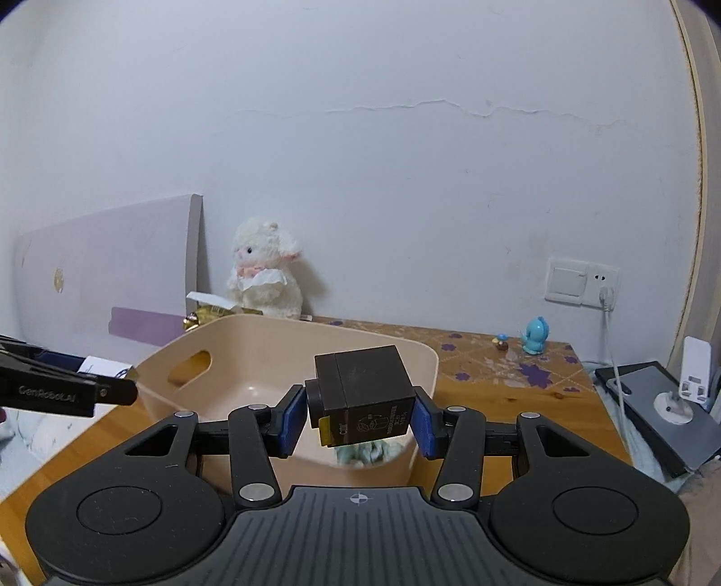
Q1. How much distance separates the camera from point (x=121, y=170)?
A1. 74.9 cm

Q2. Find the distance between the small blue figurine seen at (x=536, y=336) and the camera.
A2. 56.4 cm

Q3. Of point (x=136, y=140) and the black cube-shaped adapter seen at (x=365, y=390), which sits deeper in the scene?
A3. point (x=136, y=140)

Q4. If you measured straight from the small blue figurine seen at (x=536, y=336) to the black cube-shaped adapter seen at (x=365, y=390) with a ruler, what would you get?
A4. 54.7 cm

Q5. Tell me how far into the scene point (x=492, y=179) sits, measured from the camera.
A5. 56.1 cm

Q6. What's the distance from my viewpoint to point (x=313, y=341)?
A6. 41.9 cm

